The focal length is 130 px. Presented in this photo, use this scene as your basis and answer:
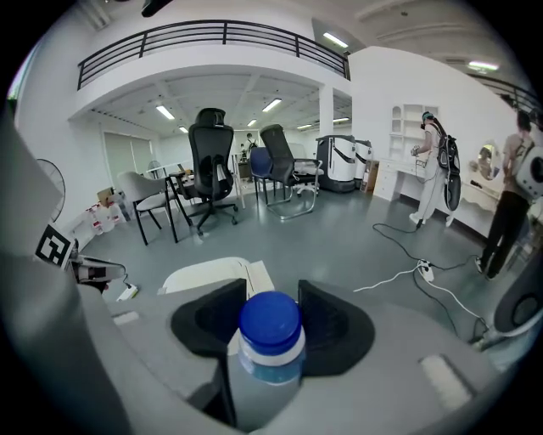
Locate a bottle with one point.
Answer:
[270, 332]

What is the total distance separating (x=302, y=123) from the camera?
17.461 ft

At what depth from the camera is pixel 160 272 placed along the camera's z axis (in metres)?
0.78

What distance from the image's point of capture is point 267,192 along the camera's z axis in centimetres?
249.7

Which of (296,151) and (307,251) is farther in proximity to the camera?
(296,151)

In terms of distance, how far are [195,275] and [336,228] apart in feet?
4.27

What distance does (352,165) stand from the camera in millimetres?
2134

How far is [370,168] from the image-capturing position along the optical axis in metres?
2.11

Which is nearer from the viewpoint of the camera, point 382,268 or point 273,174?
point 382,268

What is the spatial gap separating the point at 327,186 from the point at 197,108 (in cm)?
484.2

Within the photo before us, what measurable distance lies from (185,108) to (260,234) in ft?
16.19

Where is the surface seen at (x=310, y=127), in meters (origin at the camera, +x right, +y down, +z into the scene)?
(1.925, -4.332, 5.440)

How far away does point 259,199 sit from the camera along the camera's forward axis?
2.14 meters

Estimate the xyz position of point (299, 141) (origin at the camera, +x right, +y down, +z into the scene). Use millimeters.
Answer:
(1380, -3657, 5706)

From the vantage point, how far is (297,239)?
3.738 ft

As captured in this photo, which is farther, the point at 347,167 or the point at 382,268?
the point at 347,167

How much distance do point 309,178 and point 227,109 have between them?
15.770 feet

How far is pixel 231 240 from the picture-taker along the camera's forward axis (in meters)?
1.16
